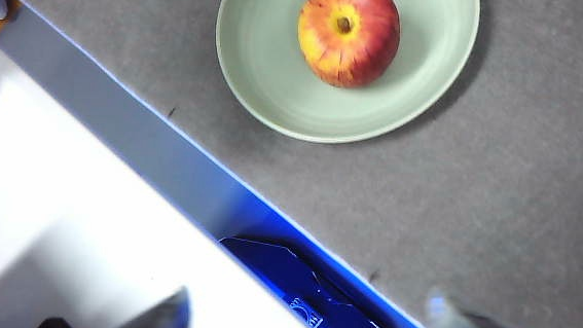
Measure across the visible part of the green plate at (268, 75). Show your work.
True size ≈ 19.2 cm
Opposite edges: (218, 55), (468, 55)
Size in pixels = 468 − 218 = 250 px
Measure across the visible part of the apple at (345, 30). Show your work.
True size ≈ 6.9 cm
Opposite edges: (298, 30), (399, 30)
Size in pixels = 399 − 298 = 101 px
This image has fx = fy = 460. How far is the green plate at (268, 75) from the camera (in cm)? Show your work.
Distance from the camera = focal length × true size / size in pixels = 460 × 19.2 / 250 = 35.3 cm
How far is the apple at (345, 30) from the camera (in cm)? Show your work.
Distance from the camera = focal length × true size / size in pixels = 460 × 6.9 / 101 = 31.4 cm
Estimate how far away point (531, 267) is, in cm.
31.4
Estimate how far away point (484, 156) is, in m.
0.335
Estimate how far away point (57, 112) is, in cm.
41.8
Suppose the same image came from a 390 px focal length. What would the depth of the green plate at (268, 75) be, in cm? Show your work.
Distance from the camera = focal length × true size / size in pixels = 390 × 19.2 / 250 = 30.0 cm
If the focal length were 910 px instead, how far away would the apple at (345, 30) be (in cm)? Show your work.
Distance from the camera = focal length × true size / size in pixels = 910 × 6.9 / 101 = 62.2 cm
